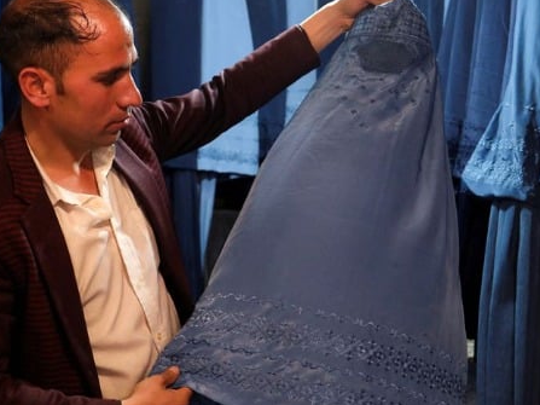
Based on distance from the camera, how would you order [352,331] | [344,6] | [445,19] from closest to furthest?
[352,331] → [344,6] → [445,19]

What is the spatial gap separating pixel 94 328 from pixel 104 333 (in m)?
0.01

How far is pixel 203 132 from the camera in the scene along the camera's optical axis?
1.18 metres

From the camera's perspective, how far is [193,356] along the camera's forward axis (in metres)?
0.92

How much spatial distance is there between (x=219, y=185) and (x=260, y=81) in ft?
1.54

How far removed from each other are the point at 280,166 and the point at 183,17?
0.56 metres

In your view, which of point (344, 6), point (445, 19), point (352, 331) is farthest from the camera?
point (445, 19)

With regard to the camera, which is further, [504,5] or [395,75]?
[504,5]

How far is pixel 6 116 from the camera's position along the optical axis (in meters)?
1.45

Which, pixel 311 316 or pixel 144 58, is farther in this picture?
pixel 144 58

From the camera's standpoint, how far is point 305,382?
34.7 inches

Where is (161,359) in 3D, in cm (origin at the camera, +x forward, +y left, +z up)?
(94, 13, -19)

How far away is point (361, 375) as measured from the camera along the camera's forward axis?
88 centimetres

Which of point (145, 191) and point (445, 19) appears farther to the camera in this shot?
point (445, 19)

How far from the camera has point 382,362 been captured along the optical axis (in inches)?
34.9

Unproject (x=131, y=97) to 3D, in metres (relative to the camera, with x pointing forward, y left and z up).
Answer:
(0.91, 0.16, 0.12)

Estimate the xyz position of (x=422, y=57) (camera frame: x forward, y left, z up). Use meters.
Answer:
(1.02, -0.19, 0.18)

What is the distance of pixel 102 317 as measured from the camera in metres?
0.97

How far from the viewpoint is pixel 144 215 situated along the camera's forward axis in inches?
40.7

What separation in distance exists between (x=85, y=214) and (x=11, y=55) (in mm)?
201

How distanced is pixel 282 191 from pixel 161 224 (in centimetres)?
18

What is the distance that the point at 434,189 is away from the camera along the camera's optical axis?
948 millimetres

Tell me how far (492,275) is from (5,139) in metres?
0.81
